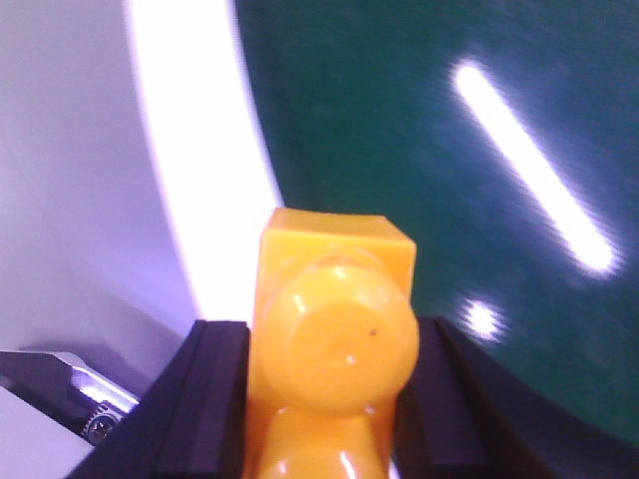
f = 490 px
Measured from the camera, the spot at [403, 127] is 341 millimeters away.
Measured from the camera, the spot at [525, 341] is 312 millimeters away.
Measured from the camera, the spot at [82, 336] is 1087 millimeters away.
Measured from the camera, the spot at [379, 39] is 354 millimeters away.
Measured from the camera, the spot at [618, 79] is 335 millimeters away.
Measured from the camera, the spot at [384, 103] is 347 millimeters away.
